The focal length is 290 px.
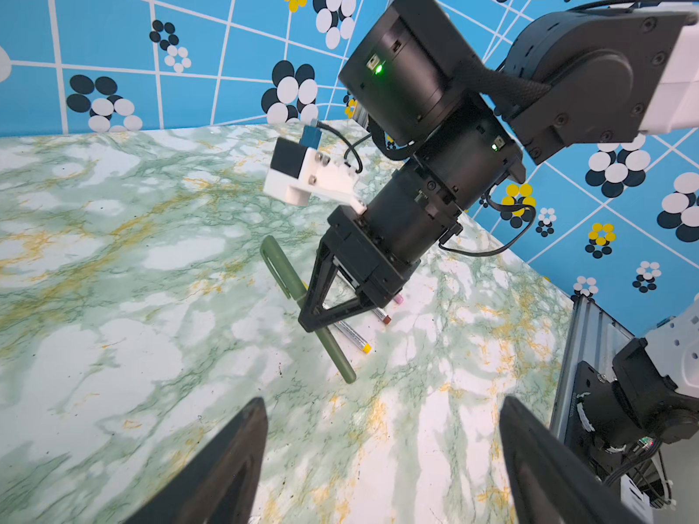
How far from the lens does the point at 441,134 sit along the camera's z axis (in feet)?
0.598

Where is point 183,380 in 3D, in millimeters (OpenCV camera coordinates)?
(-145, 98, 289)

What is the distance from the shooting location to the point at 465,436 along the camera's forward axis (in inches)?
13.02

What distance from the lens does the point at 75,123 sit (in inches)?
18.17

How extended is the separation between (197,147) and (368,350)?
41.5cm

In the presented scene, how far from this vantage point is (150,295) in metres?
0.329

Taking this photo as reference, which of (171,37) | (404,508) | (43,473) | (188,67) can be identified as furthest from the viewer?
(188,67)

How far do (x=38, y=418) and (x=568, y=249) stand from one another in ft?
2.647

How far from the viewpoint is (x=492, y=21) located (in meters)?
0.561

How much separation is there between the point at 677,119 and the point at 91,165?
57.8 cm

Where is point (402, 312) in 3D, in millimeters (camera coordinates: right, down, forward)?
(80, 66, 417)

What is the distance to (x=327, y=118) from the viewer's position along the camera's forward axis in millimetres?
782

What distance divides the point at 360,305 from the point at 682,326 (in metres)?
0.344

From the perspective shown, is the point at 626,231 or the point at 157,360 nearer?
the point at 157,360

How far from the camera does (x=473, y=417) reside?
1.142ft

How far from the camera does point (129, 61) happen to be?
0.452m

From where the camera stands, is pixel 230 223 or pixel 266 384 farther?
pixel 230 223
